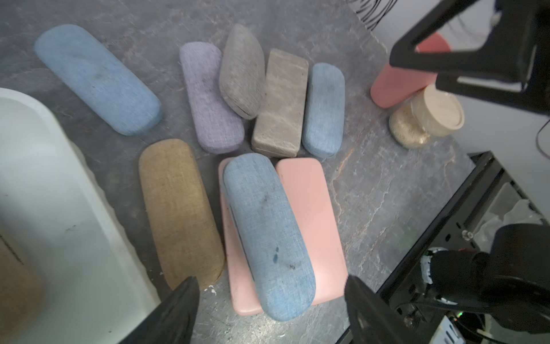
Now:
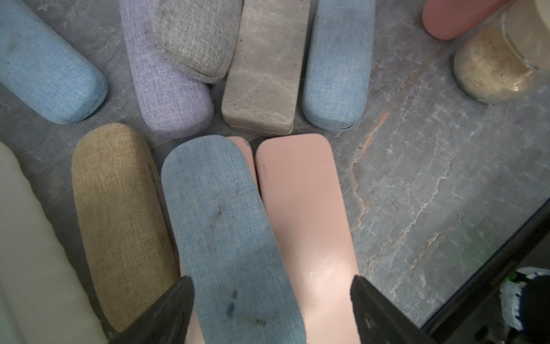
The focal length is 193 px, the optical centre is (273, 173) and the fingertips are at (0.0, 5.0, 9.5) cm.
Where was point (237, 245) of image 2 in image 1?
[276, 220]
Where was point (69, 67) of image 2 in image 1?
[143, 96]
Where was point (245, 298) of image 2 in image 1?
[283, 252]
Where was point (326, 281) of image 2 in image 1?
[323, 253]
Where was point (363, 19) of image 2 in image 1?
[339, 91]
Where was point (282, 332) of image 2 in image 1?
[303, 275]
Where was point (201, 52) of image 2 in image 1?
[250, 101]
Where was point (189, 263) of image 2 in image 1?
[249, 229]
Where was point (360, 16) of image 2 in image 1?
[337, 89]
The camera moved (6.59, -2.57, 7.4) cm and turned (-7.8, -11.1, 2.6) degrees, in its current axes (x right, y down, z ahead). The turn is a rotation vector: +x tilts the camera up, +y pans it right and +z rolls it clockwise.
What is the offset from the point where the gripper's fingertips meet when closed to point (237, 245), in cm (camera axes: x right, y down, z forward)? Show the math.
Same point in image 1: (276, 220)
Lens distortion: small
Without the rotation = (276, 220) rotated by (7.8, 11.1, -2.6) degrees = (315, 193)
Shift in x = 315 − 237 = 78 px
Pixels from centre = 315 − 273 = 42 px
Depth = (focal length × move right − pixels from centre × move ahead) ÷ shift = (193 × 6.59 − 42 × 7.4) ÷ 78 = (1271.87 − 310.8) ÷ 78 = 961.07 ÷ 78 = 12.3 cm
Right of the camera ≈ -2.3 cm
Down from the camera ≈ 4.3 cm
Offset = (right, down, depth) − fingertips = (-2.3, 4.3, 12.3) − (0.0, 5.0, 9.5) = (-2.3, -0.7, 2.8) cm
Between the fingers? no
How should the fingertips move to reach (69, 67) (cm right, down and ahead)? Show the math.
Same point in image 1: (143, 96)
Lens distortion: small
Without the rotation = (143, 96) rotated by (7.8, 11.1, -2.6) degrees = (182, 79)
Shift in x = 182 − 69 = 113 px
Pixels from centre = 182 − 273 = -91 px
Depth = (focal length × move right − pixels from centre × move ahead) ÷ shift = (193 × 6.59 − (-91) × 7.4) ÷ 113 = (1271.87 − (-673.4)) ÷ 113 = 1945.27 ÷ 113 = 17.2 cm
Right of the camera ≈ -18.3 cm
Down from the camera ≈ -8.9 cm
Offset = (right, down, depth) − fingertips = (-18.3, -8.9, 17.2) − (0.0, 5.0, 9.5) = (-18.3, -13.9, 7.7) cm
Between the fingers? no
